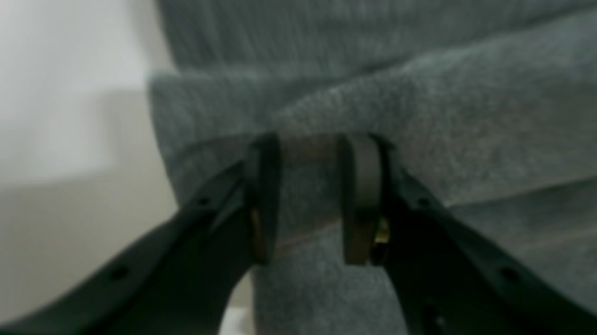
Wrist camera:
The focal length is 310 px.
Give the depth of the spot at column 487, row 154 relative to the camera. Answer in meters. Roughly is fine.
0.12

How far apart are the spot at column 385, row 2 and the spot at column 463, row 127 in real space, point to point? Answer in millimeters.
55

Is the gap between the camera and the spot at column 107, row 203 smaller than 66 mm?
Nope.

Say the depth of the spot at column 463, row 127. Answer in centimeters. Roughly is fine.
12

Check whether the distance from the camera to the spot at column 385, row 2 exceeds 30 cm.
Nope.

